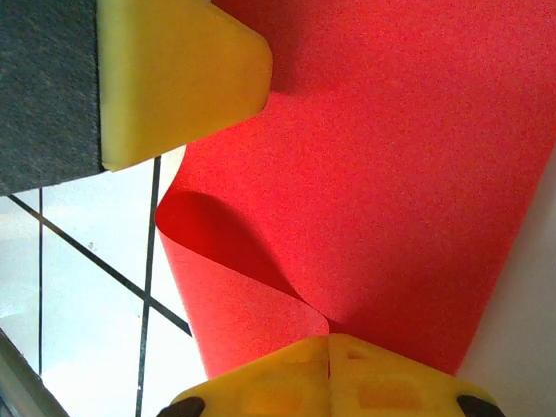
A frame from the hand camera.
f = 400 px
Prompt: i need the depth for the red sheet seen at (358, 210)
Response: about 9.0 centimeters

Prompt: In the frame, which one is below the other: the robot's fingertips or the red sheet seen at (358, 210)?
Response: the robot's fingertips

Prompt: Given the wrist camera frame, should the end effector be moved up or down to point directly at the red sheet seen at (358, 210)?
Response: up

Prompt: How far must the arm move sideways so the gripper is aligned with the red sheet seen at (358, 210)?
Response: right 0.7 centimeters

